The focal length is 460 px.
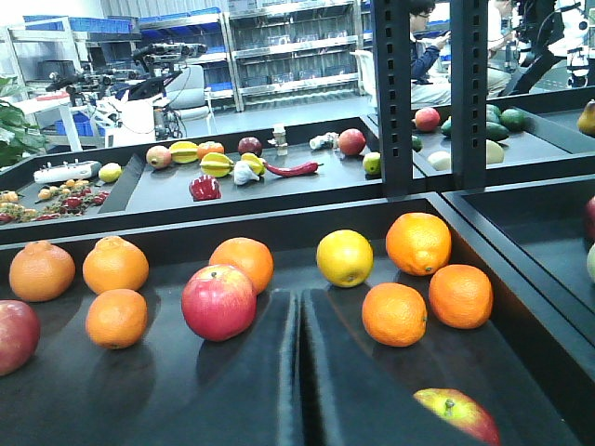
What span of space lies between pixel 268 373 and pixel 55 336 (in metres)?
0.703

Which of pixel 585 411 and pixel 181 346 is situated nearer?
pixel 585 411

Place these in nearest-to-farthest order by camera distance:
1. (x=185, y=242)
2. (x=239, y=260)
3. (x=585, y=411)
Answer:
(x=585, y=411)
(x=239, y=260)
(x=185, y=242)

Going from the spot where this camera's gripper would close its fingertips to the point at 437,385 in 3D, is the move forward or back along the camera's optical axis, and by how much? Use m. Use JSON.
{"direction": "forward", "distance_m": 0.372}

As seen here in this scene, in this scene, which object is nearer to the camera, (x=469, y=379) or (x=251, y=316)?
(x=469, y=379)

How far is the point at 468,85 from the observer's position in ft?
2.558

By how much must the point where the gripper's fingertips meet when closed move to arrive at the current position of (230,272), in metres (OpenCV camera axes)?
(-0.087, 0.053, 0.497)

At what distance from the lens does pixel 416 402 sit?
71 mm

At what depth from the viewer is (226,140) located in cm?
157.7

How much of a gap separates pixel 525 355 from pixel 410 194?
0.393 metres

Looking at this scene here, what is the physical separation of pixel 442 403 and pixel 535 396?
150mm

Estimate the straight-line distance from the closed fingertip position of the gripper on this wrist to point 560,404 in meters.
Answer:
0.431

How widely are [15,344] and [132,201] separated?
0.678 meters

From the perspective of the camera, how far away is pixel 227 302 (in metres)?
0.583

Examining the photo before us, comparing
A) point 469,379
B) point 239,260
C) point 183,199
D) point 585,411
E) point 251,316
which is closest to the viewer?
point 585,411

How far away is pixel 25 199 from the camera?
1373 mm

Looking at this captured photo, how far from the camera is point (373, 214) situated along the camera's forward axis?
832 mm

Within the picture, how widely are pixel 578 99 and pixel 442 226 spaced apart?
4.056ft

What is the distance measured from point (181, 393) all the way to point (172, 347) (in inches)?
3.71

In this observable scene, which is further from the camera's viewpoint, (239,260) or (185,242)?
(185,242)

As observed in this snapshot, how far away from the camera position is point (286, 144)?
5.235 feet

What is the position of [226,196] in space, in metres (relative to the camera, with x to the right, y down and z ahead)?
(-0.176, -0.036, 1.182)

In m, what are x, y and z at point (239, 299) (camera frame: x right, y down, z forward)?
(-0.071, 0.114, 0.591)

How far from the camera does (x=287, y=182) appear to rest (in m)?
1.233

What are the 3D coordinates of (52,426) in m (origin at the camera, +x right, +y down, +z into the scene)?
(-0.262, 0.235, 0.508)

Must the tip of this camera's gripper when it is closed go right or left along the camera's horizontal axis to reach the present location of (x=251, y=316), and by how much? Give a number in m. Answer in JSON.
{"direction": "left", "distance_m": 0.058}

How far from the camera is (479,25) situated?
74.1cm
